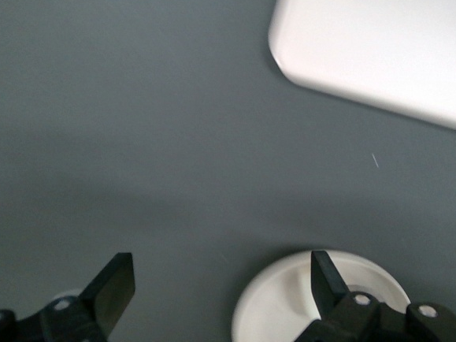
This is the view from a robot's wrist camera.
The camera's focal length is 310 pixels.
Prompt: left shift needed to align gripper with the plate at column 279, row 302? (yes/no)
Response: No

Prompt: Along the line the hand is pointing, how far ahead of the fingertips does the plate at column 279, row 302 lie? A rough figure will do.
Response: Around 7 in

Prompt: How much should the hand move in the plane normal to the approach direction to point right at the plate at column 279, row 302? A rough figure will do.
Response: Right: 2 in, down: 5 in

